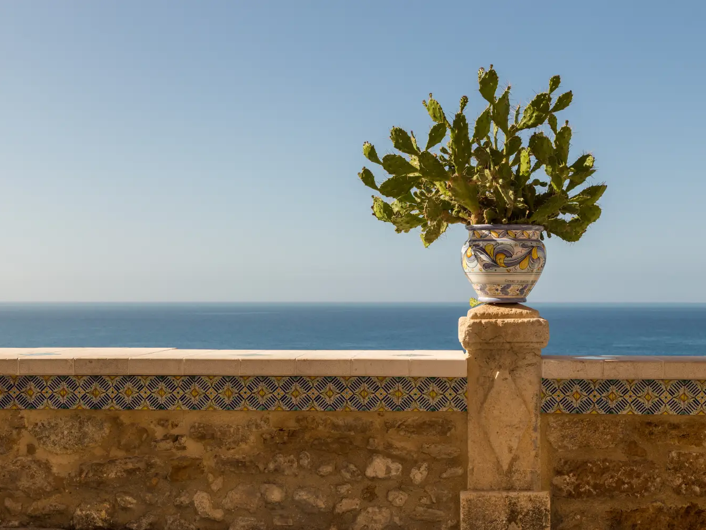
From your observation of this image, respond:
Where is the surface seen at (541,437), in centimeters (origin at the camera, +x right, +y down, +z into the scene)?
(101, 92, 368)

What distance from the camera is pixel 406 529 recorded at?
370 centimetres

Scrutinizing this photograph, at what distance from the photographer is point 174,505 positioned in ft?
12.4

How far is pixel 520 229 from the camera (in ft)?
12.2

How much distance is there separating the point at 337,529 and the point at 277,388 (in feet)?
2.74

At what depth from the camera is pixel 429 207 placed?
3.91 m

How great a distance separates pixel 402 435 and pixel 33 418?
6.73 feet

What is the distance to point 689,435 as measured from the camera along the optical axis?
3629 mm

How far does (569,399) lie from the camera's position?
3.64 metres

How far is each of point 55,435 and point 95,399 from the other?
0.32 m

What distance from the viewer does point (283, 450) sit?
3744 millimetres

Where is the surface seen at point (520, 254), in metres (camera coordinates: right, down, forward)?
(0.90, -0.06, 3.68)

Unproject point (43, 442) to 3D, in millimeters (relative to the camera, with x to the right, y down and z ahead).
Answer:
(-1723, 985, 3819)

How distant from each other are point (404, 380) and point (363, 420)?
0.32m

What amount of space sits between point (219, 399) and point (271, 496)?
60 cm

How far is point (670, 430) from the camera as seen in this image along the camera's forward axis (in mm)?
3637

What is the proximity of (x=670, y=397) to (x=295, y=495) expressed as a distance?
6.73 ft

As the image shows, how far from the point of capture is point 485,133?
3.83m
